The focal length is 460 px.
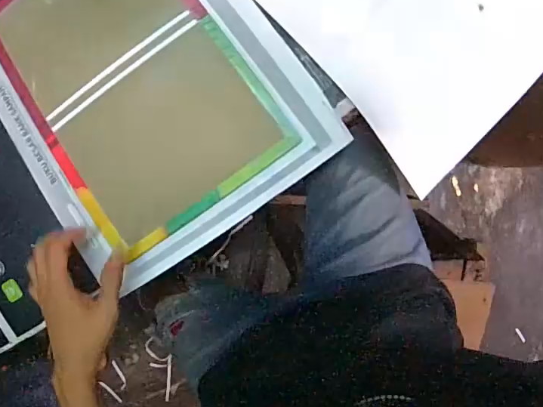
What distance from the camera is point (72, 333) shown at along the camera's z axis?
0.386 metres

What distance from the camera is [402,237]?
57.3 centimetres

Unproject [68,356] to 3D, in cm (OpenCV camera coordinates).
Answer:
(-17.9, 14.8, 38.3)

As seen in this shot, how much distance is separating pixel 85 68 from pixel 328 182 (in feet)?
1.081

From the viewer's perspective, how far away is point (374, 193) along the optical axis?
0.573 metres

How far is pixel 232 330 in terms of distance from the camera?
64.3 centimetres

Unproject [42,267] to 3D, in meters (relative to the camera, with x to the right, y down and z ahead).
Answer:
(-0.214, 0.068, 0.402)

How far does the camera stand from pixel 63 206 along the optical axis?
493 mm

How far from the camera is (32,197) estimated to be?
500 mm

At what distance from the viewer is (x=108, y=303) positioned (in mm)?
403

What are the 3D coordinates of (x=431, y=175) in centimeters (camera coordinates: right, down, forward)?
(19.9, -2.9, 55.0)

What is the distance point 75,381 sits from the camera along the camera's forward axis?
1.256 feet

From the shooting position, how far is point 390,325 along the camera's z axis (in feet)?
1.926
